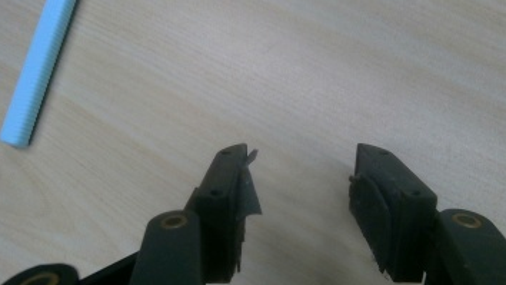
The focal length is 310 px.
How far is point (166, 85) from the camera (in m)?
0.141
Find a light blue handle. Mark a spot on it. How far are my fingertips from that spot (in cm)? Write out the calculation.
Where the fingertips would meet: at (298, 165), depth ≈ 11.2 cm
Light blue handle: at (35, 75), depth ≈ 14.5 cm
Forward = object depth - fingertip depth = 14.5 - 11.2 = 3.3 cm
Right of the fingertips ≈ -12.1 cm
Down from the fingertips ≈ -4.0 cm
Straight-line distance = √(forward² + right² + down²) = √(3.3² + (-12.1)² + (-4.0)²) = 13.2 cm
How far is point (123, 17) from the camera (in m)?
0.149
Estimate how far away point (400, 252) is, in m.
0.072
